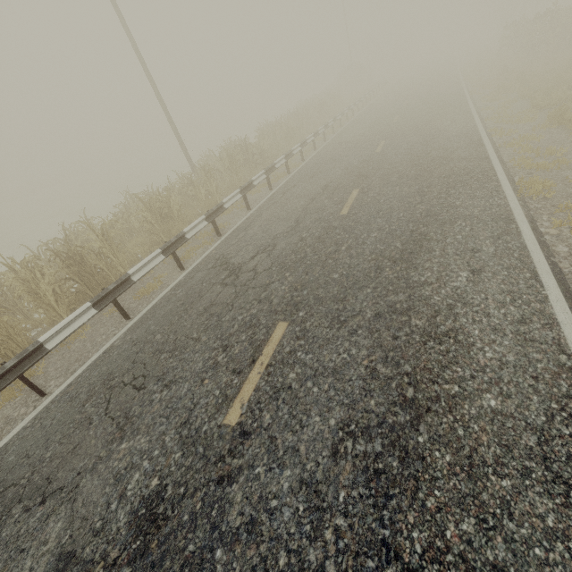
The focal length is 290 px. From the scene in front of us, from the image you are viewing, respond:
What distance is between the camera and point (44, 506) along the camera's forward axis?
3264 millimetres

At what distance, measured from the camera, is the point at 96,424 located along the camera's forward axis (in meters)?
4.05

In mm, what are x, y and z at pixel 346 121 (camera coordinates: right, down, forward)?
(4651, -12643, 22047)

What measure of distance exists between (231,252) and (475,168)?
7126 millimetres

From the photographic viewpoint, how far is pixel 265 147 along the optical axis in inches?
599

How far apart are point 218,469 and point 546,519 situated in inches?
112

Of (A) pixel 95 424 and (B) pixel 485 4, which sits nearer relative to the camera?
(A) pixel 95 424

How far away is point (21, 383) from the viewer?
570 cm

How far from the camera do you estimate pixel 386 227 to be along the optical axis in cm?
638

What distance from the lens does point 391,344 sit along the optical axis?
3.80 meters

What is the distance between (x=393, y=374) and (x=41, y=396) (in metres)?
6.08

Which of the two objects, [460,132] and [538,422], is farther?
[460,132]

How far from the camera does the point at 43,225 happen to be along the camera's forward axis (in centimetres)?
2477

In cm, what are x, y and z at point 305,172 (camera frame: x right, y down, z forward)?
(83, -495, 1242)

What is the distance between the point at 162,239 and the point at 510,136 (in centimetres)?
1256

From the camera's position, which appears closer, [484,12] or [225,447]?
[225,447]

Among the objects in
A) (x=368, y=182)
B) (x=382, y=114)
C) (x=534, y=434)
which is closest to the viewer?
(x=534, y=434)

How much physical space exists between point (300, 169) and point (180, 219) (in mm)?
6064

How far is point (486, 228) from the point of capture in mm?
5480

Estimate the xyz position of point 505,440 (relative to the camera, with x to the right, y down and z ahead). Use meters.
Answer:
(2.03, 1.43, 2.65)

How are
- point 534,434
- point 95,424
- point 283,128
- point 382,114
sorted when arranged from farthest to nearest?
point 382,114 → point 283,128 → point 95,424 → point 534,434

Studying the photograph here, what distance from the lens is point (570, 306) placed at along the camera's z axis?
371cm
